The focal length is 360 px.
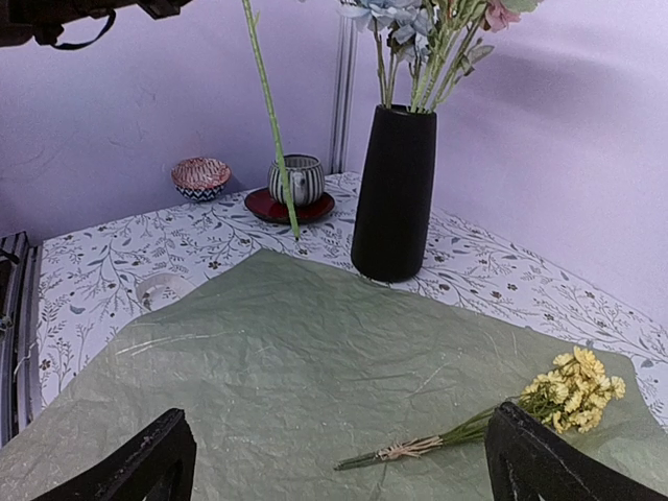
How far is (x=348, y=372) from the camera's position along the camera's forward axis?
31.5cm

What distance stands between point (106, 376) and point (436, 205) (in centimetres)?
63.8

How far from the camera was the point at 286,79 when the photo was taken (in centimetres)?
71.4

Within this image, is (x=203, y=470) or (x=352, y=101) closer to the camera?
(x=203, y=470)

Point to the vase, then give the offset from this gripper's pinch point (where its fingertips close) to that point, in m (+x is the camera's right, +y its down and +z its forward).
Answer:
(394,193), offset (0.065, -0.115, 0.305)

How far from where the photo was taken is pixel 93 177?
54.3 centimetres

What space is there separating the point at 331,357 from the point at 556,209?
442 millimetres

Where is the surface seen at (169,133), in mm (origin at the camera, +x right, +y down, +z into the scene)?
(-319, -222, 607)

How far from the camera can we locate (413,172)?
1.270 ft

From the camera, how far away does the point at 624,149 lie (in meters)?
0.389

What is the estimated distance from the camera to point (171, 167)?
2.099 ft

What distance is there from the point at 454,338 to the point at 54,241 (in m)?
0.614

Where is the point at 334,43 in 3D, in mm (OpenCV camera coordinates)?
(-3, -482, 740)

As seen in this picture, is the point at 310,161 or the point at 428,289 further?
the point at 310,161

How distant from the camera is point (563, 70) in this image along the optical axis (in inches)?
16.74

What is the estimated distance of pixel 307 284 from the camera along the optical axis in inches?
17.03

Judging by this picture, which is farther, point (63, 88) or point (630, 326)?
point (63, 88)

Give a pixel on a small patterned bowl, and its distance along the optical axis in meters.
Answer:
[201, 175], 0.686 meters

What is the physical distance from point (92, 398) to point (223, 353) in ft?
0.430
